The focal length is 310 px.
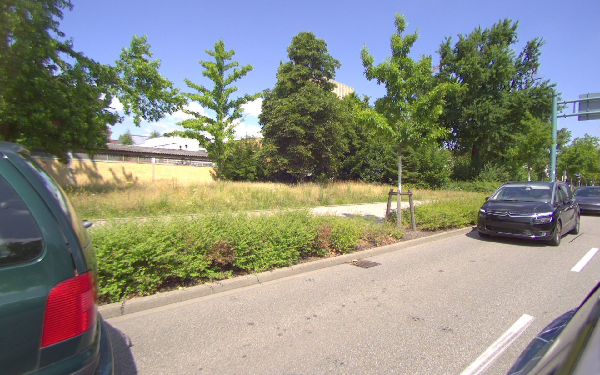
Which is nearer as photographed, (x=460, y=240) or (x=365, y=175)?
(x=460, y=240)

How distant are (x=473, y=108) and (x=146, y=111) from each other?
30469 millimetres

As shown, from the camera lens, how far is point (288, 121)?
21968 mm

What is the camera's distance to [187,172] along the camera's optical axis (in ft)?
85.2

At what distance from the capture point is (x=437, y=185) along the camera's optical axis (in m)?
30.7

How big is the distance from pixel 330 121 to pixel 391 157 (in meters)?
12.6

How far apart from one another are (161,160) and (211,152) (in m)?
10.2

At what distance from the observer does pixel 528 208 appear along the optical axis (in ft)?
25.5

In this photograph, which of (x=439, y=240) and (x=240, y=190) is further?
(x=240, y=190)

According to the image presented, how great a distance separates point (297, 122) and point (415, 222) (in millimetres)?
12174

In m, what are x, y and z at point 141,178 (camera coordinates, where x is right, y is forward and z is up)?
(-11.66, 23.33, 0.36)

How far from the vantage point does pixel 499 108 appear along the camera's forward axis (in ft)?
98.5

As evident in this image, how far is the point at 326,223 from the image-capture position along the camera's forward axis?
6437mm

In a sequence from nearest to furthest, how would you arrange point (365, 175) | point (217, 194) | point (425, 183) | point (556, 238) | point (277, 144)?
point (556, 238), point (217, 194), point (277, 144), point (425, 183), point (365, 175)

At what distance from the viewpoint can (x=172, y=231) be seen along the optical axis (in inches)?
188

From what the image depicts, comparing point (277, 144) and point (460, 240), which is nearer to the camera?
point (460, 240)

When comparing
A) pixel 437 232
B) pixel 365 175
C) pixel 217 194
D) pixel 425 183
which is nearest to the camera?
pixel 437 232

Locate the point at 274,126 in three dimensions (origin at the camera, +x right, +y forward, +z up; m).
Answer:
(-1.45, 20.62, 3.70)

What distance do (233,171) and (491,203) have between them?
71.9 ft

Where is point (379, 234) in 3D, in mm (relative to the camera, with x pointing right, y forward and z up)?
(2191, 8135, -1273)

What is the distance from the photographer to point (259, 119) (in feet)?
74.3

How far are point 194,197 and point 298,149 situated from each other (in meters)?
9.48

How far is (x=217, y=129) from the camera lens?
15412 millimetres
